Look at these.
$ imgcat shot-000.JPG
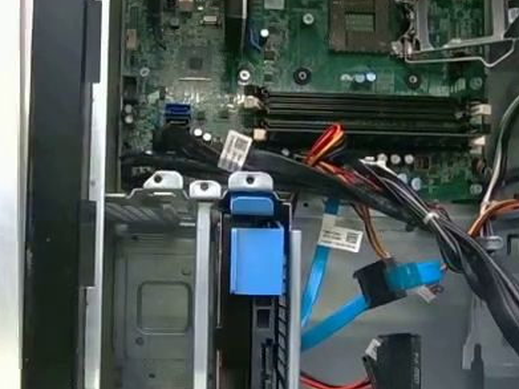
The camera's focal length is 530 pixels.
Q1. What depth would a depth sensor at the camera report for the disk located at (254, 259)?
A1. ~0.206 meters.

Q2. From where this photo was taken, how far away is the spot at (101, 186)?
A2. ~0.194 meters.

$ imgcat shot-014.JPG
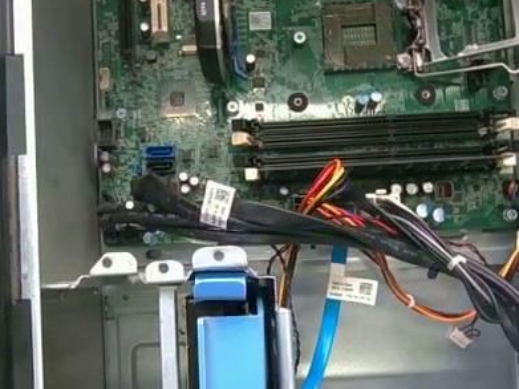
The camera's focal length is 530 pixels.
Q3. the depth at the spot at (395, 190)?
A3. ~0.303 meters.

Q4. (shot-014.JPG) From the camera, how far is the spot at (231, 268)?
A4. ~0.165 meters.

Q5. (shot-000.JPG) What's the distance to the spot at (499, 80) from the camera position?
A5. ~0.387 meters.

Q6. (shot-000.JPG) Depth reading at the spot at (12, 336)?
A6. ~0.343 meters.

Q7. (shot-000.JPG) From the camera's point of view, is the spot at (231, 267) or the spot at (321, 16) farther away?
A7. The spot at (321, 16).

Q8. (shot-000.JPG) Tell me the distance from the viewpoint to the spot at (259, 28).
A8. ~0.366 meters.

